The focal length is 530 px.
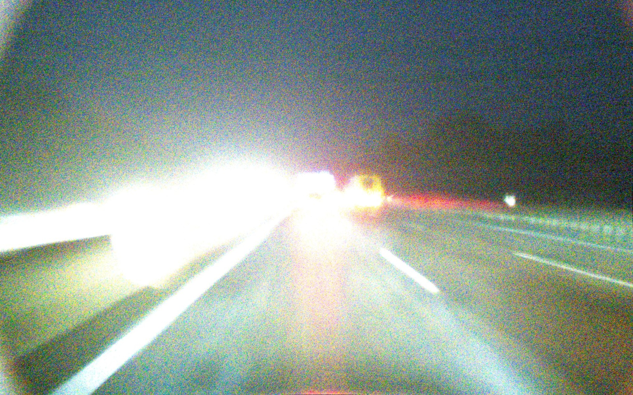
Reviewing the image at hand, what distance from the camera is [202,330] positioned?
6.03m

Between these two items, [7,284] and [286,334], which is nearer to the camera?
[7,284]

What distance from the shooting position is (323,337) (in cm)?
586

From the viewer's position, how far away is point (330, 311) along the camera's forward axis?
7178mm

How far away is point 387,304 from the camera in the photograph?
24.7 feet

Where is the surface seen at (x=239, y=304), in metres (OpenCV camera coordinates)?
(-1.17, 1.50, 7.55)

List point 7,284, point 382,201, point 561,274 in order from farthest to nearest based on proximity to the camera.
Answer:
1. point 382,201
2. point 561,274
3. point 7,284

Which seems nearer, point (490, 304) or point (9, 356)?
point (9, 356)

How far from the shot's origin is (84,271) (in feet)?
22.5

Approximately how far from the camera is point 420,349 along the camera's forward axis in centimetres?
534

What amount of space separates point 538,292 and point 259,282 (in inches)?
186

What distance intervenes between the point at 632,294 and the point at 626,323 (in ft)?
7.42

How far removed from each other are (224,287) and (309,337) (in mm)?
3536

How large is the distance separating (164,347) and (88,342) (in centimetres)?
85

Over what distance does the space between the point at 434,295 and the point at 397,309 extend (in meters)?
1.27

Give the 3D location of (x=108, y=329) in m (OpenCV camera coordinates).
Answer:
(-2.44, 1.47, 6.10)

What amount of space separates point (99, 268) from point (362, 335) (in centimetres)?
382

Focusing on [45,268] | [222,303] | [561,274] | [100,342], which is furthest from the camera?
[561,274]

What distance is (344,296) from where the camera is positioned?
27.1 ft

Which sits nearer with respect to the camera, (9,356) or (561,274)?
(9,356)

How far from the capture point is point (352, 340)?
5711 millimetres

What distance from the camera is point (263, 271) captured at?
10.7 metres

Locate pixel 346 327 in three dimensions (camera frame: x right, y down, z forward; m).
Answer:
(0.29, 1.49, 6.27)
